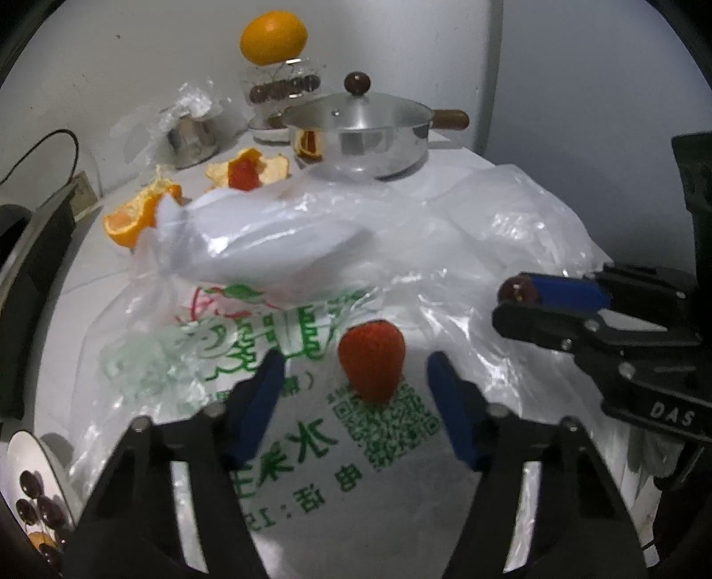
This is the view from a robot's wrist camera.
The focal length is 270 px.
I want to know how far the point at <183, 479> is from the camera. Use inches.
3.8 in.
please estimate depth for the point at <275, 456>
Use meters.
0.114 m.
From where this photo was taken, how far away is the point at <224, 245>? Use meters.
0.097 m.
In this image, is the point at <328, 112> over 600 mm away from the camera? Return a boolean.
False
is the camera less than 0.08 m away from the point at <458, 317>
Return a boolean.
False
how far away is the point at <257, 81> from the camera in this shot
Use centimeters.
28.8 cm.
